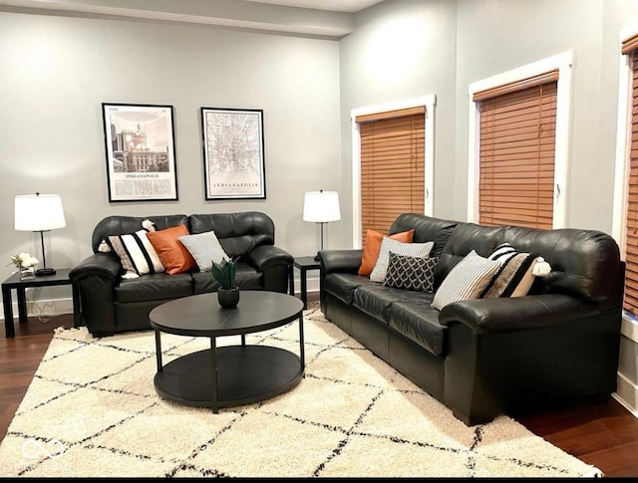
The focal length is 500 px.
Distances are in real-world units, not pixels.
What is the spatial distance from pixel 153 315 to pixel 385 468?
1.58 m

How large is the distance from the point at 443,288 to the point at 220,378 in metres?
1.44

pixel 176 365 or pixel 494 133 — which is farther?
pixel 494 133

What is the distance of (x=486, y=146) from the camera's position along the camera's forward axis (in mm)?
4059

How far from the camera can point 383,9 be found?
4.95m

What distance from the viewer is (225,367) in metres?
3.13

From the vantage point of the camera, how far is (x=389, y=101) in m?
4.98

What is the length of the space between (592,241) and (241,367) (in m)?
2.12

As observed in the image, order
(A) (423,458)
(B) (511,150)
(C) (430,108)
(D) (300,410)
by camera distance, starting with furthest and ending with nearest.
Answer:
1. (C) (430,108)
2. (B) (511,150)
3. (D) (300,410)
4. (A) (423,458)

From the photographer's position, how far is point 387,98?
5.00m

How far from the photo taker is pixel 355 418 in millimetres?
2580

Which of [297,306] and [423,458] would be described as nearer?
[423,458]

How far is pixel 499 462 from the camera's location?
7.08ft

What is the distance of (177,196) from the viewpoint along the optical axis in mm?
5168

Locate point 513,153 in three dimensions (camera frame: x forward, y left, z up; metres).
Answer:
(3.75, -1.46, 0.66)

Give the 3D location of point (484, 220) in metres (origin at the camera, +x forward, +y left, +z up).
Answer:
(4.15, -1.38, 0.17)

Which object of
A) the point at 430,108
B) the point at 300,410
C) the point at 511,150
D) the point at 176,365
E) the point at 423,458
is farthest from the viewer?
the point at 430,108

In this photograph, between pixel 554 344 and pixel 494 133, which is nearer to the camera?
pixel 554 344

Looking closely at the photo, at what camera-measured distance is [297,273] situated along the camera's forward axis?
5754 mm

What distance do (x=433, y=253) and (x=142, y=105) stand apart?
3.21 meters

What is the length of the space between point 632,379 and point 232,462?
211cm

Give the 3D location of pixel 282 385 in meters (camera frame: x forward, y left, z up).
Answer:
(2.87, 0.21, -0.83)

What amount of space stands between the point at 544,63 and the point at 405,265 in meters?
1.65
